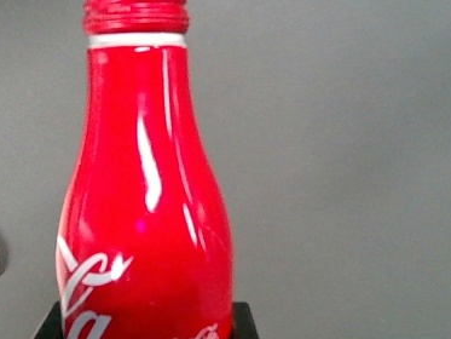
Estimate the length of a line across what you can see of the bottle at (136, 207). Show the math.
Actual size ~ 4.3 cm
Edges: (63, 207), (224, 207)
Size in the image = 224 - 63 = 161 px
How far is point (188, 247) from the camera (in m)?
0.116
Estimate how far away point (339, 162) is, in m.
0.459
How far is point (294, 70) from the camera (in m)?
0.438
